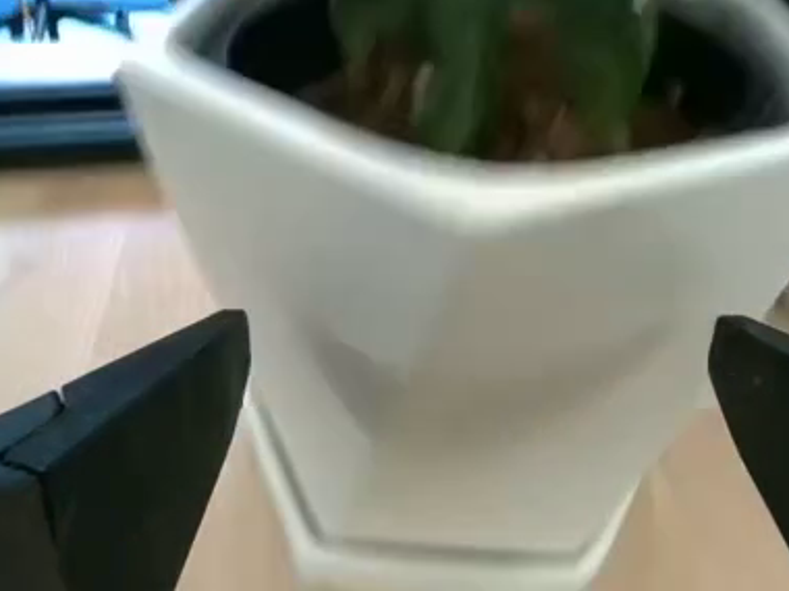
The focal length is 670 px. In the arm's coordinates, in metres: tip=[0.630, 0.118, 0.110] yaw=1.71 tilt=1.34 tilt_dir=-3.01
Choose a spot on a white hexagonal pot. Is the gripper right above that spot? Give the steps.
White hexagonal pot: at (484, 299)
Spot straight below the gripper: (473, 392)
Error right in the image ≈ 0.000 m
Error up in the image ≈ -0.009 m (measured parallel to the ground, though from here the point appears above the landing spot)
Image right, in the arm's axes = (cos(yaw), sin(yaw)) = (cos(1.71), sin(1.71)) = (-0.139, 0.990)
Image up, in the arm's axes = (-sin(yaw), cos(yaw)) = (-0.990, -0.139)
Move = error right * image right + error up * image up = 0.000 * (-0.139, 0.990) + (-0.009) * (-0.990, -0.139) = (0.009, 0.001) m
Target = tip + move = (0.630, 0.118) + (0.009, 0.001) = (0.639, 0.119) m
Distance to move = sqrt(0.009^2 + 0.001^2) = 0.009 m
Lined up (within 0.02 m)? 0.009 < 0.02, so yes
